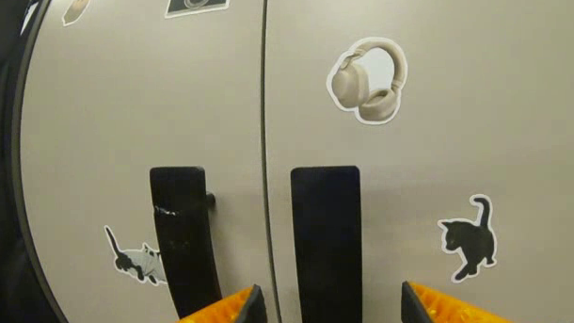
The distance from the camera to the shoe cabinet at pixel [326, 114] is 16.3 centimetres.
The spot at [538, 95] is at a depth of 13.5 centimetres.
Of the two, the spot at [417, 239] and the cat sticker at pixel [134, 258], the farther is the cat sticker at pixel [134, 258].
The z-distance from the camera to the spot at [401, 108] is 15.5 centimetres.
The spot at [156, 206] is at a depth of 14.4 centimetres.
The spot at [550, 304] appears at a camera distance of 13.2 centimetres.
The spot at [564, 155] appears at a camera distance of 13.2 centimetres.
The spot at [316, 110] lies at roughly 16.4 centimetres from the camera.
